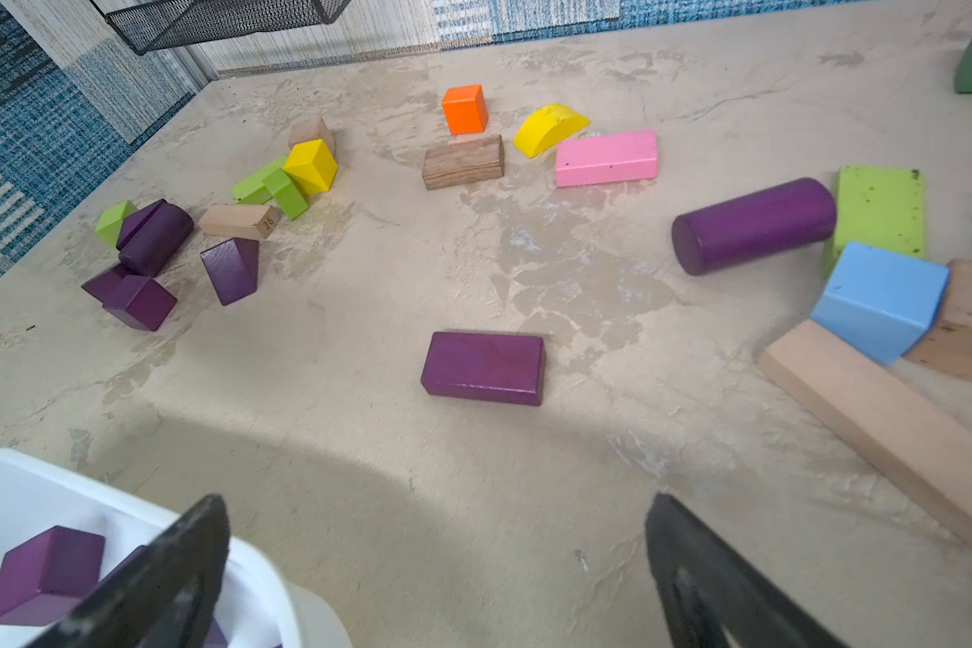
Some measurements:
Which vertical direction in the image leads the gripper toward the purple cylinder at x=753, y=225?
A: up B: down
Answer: A: up
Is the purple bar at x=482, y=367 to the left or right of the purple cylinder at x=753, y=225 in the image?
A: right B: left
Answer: B: left
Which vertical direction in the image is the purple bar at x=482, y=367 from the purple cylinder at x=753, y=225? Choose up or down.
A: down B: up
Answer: A: down
